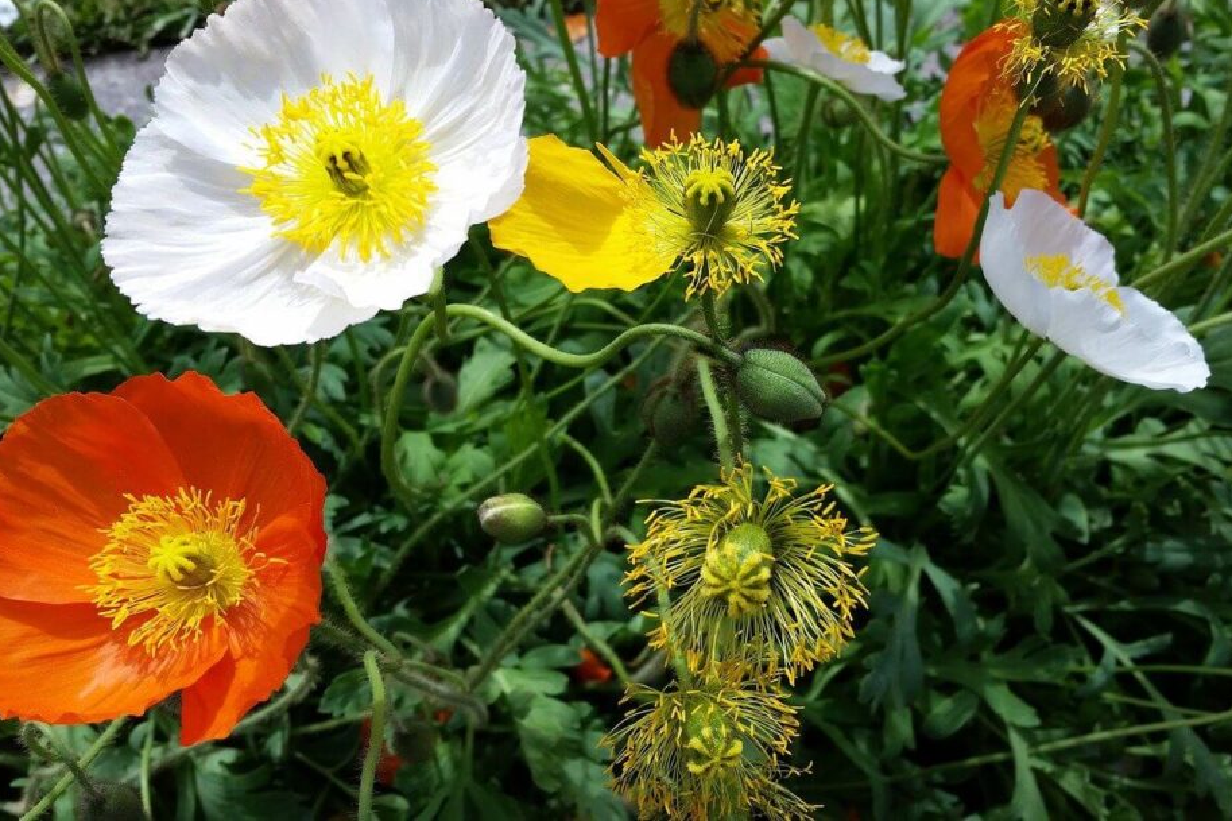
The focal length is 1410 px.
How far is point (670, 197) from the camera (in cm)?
28.1
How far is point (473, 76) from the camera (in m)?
0.27
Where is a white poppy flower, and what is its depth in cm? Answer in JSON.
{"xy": [317, 157], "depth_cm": 27.8}
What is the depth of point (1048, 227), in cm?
31.5
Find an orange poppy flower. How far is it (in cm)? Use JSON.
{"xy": [142, 557], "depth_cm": 28.0}
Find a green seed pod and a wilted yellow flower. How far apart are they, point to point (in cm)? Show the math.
Green seed pod: pixel (778, 386), depth ≈ 25.4 cm
Wilted yellow flower: pixel (754, 572), depth ≈ 24.8 cm
Difference in the image plane ≈ 3.3 cm
Depth difference = 25.4 − 24.8 = 0.6 cm
Straight-line distance = √(difference in the image plane² + depth difference²) = √(3.3² + 0.6²) = 3.4 cm
